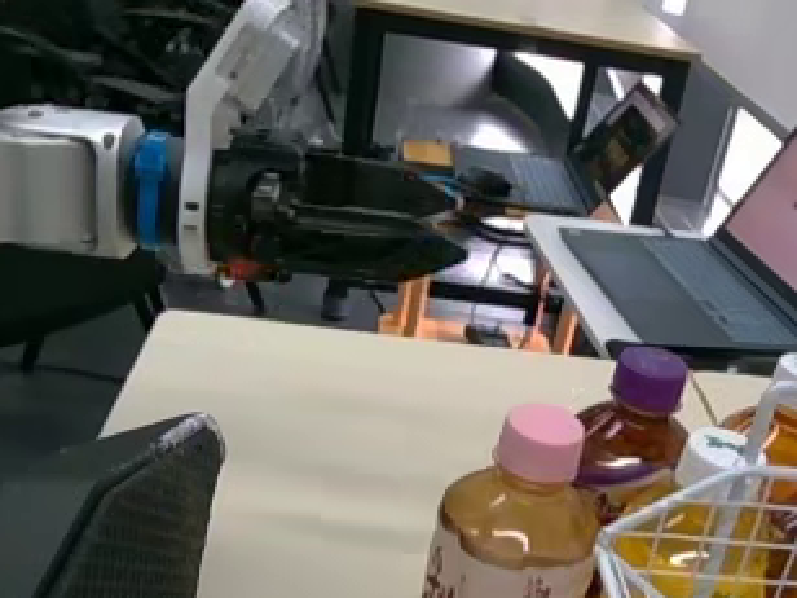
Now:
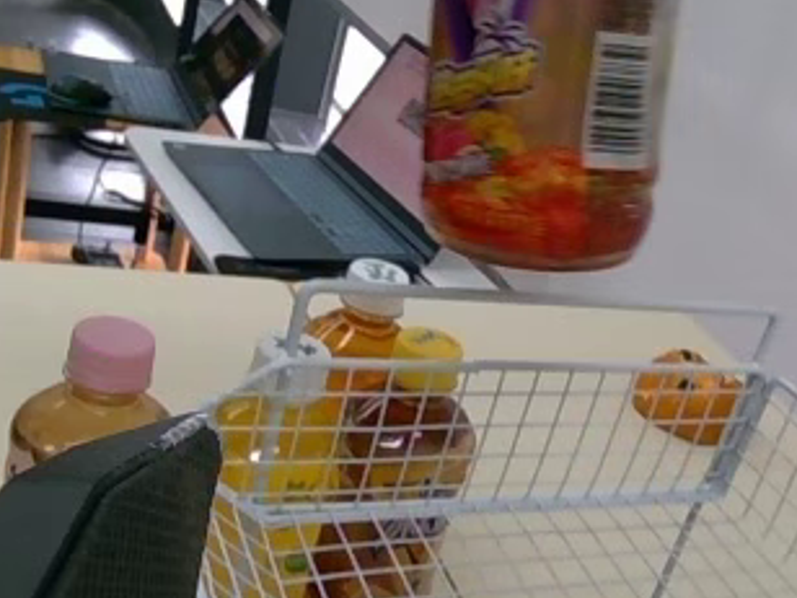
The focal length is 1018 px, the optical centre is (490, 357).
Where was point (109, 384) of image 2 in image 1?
[539, 473]
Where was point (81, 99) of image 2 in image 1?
[484, 189]
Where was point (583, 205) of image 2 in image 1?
moved
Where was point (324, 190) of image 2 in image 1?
[716, 276]
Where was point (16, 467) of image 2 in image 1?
[442, 549]
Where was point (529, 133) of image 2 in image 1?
moved
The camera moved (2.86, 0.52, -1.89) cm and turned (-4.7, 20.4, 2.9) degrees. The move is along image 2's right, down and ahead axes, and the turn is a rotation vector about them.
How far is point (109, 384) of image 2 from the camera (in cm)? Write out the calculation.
Match in image 1: (539, 473)
Lens distortion: small
With the camera's turn undone = (539, 473) rotated by (4.7, -20.4, -2.9) degrees = (171, 398)
Shift in x = 171 - 109 = 62 px
Pixels from centre = 171 - 490 = -319 px
Depth = (focal length * move right - pixels from centre * move ahead) / shift = (1018 * 2.86 - (-319) * (-1.89)) / 62 = (2911.48 - 602.91) / 62 = 2308.57 / 62 = 37.2 cm
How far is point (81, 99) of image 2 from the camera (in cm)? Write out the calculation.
Match in image 1: (484, 189)
Lens distortion: small
With the camera's turn undone = (484, 189) rotated by (4.7, -20.4, -2.9) degrees = (89, 96)
Shift in x = 89 - 81 = 8 px, too small to triangulate
Depth by eye: about 164.3 cm
